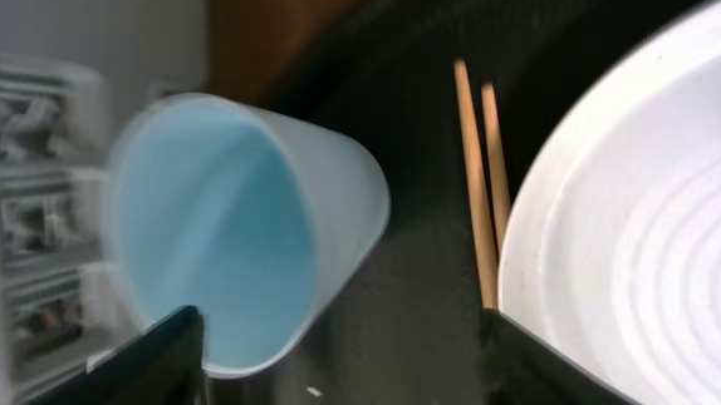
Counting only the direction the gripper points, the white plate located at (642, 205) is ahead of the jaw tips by 5 cm.
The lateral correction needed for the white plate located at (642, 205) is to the right.
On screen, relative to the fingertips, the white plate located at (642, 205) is higher.
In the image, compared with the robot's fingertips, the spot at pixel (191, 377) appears lower.
